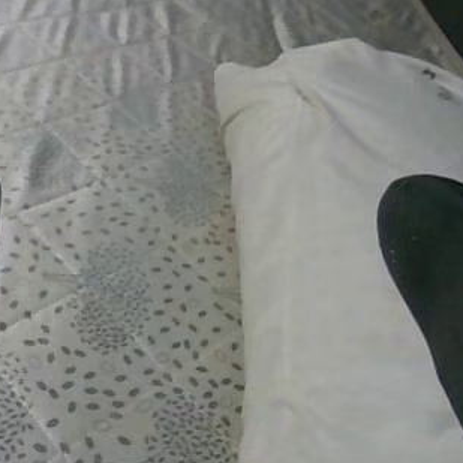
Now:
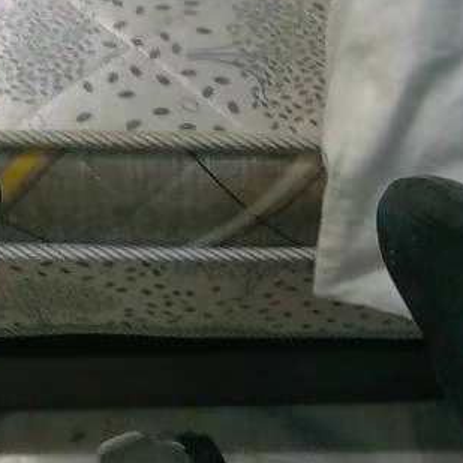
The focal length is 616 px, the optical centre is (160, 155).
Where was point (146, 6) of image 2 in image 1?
[78, 402]
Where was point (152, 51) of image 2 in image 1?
[76, 461]
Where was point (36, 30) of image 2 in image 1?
out of view
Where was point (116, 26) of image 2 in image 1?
[48, 424]
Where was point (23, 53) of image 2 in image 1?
out of view
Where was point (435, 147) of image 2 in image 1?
out of view
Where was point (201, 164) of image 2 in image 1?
out of view
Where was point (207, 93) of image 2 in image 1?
out of view
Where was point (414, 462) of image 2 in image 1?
out of view
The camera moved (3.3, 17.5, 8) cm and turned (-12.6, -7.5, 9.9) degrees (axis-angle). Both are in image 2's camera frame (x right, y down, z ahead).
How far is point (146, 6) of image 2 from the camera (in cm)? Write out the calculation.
In image 1: (78, 402)
Lens distortion: small
With the camera's turn undone = (78, 402) rotated by (12.6, 7.5, -9.9) degrees = (191, 258)
Disparity in y = 258 - 6 = 252 px
Pixels from centre = 258 - 155 = 103 px
Depth = (focal length * move down - pixels from centre * move ahead) / disparity = (616 * 17.5 - 103 * 8) / 252 = (10780 - 824) / 252 = 9956 / 252 = 39.5 cm
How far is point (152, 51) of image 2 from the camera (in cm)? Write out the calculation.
In image 1: (76, 461)
Lens distortion: small
With the camera's turn undone = (76, 461) rotated by (12.6, 7.5, -9.9) degrees = (199, 308)
Disparity in y = 308 - 51 = 257 px
Pixels from centre = 308 - 155 = 153 px
Depth = (focal length * move down - pixels from centre * move ahead) / disparity = (616 * 17.5 - 153 * 8) / 257 = (10780 - 1224) / 257 = 9556 / 257 = 37.2 cm
